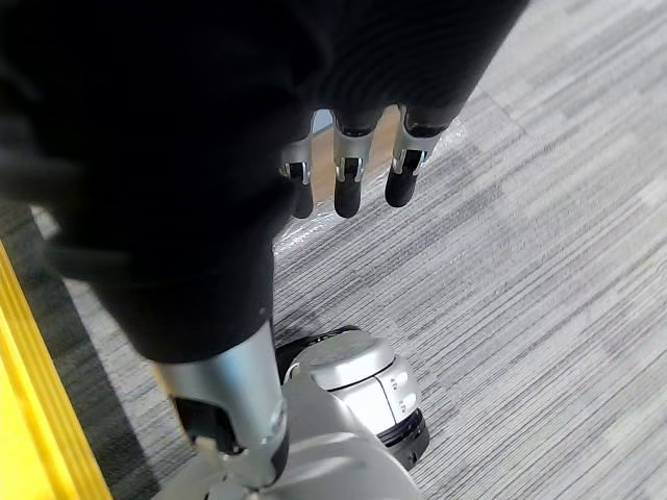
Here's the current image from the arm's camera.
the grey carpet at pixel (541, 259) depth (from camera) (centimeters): 59
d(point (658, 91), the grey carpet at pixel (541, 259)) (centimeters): 52
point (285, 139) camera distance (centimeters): 6
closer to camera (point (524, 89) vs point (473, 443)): point (473, 443)
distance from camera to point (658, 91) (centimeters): 68
